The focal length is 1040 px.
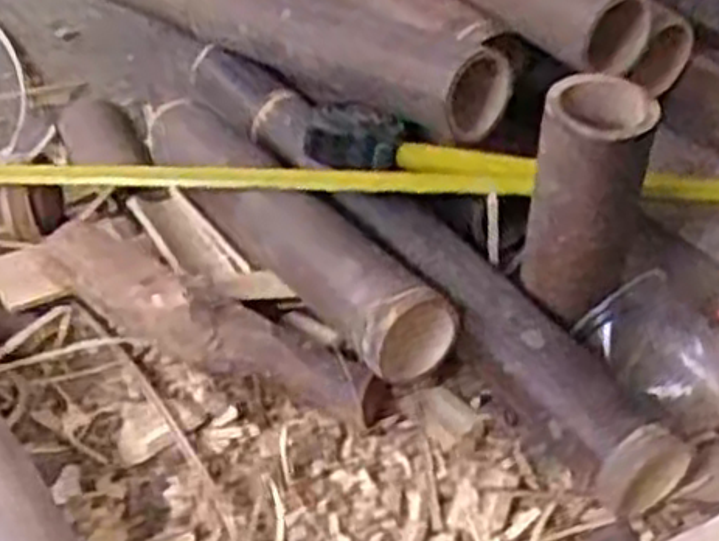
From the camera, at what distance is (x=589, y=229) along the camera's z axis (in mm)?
690

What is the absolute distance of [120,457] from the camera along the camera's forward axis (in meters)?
0.719

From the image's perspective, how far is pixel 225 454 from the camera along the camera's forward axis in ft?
2.342

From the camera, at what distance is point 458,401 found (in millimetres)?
743

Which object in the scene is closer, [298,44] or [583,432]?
[583,432]

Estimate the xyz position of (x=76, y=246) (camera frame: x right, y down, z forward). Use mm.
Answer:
(-216, -18, 803)

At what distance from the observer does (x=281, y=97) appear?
898mm

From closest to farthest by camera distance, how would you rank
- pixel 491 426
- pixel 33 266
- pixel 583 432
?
pixel 583 432 → pixel 491 426 → pixel 33 266

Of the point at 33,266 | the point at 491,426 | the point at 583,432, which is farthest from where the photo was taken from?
the point at 33,266

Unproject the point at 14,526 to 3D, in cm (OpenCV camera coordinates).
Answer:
(-19.8, 14.7, 59.3)

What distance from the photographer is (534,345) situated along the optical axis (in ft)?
2.267

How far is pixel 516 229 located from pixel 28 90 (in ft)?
1.664

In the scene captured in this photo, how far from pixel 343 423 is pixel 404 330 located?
0.279 feet

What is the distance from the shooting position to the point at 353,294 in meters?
0.708

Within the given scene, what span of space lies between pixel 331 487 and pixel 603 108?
306mm

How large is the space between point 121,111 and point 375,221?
0.373 m

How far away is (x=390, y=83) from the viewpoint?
0.799 metres

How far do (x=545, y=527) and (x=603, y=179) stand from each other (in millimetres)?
223

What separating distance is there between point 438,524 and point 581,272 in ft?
0.657

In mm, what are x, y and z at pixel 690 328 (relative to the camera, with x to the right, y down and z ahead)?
(236, 42, 740)

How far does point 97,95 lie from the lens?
1044 millimetres

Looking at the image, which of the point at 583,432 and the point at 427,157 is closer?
the point at 583,432
